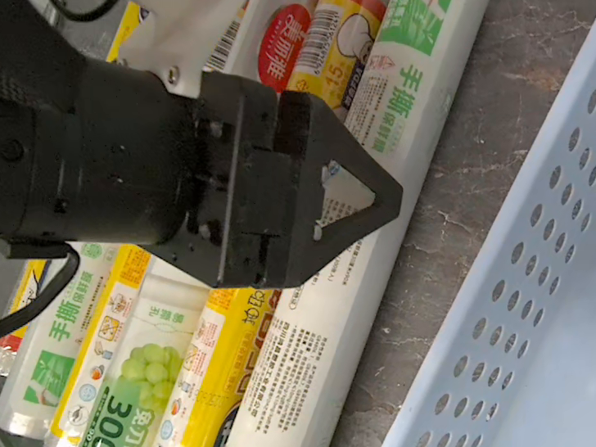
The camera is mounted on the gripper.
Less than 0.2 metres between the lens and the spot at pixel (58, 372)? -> nope
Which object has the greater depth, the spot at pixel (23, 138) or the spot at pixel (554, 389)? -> the spot at pixel (554, 389)
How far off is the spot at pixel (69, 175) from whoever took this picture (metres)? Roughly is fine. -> 0.19 metres
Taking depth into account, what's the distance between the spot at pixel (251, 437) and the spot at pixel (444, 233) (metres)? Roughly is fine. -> 0.14 metres
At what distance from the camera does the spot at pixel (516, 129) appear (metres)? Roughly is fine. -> 0.28 metres
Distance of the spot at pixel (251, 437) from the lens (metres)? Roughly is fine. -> 0.28 metres
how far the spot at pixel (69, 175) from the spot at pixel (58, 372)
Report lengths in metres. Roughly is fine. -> 0.24 metres
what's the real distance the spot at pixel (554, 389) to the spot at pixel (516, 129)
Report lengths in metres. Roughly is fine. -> 0.13 metres
